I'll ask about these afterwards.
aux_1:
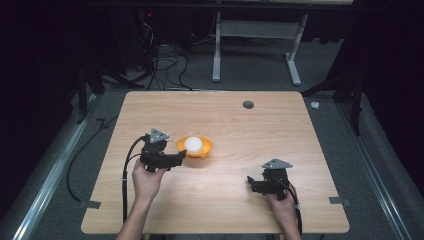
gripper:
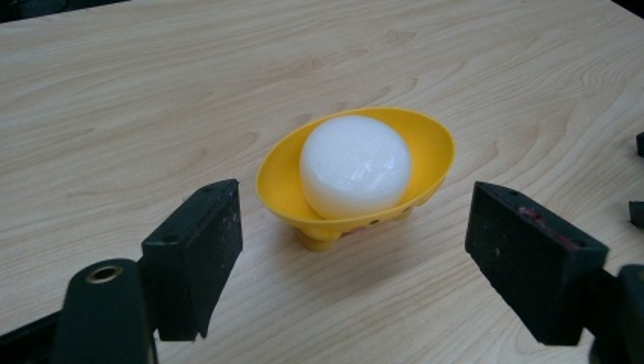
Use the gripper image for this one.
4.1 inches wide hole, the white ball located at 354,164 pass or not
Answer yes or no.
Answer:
Yes
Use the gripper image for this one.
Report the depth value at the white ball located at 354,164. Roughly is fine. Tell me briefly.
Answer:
Looks like 7 inches.
